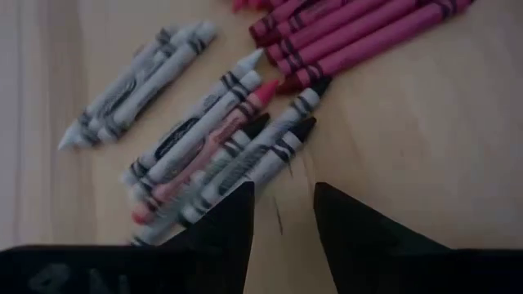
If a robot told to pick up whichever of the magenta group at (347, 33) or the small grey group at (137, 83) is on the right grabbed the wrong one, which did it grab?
the small grey group
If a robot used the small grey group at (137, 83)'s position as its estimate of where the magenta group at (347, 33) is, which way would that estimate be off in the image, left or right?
left
